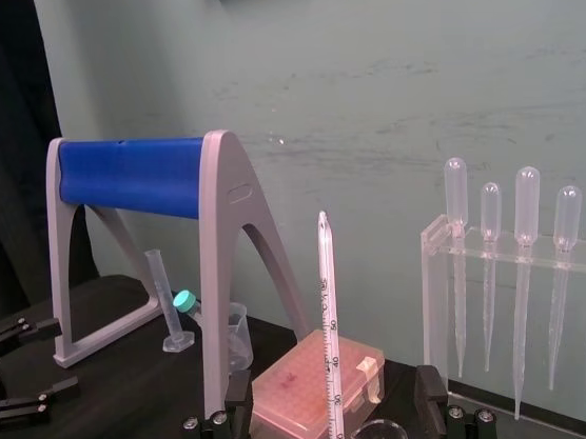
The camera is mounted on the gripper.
Depth to the spot at pixel (x=313, y=179), please.
1: 77.4 cm
2: 27.1 cm
3: 45.8 cm
4: 16.1 cm
Answer:
1
what is distance of the spot at pixel (x=392, y=196) to the camera
1: 219.4 cm
2: 68.1 cm
3: 122.2 cm
4: 393.7 cm
Answer:
2
What's the camera's distance to the spot at pixel (x=364, y=162)?
1: 145.0 cm
2: 302.8 cm
3: 632.2 cm
4: 69.5 cm
Answer:
4
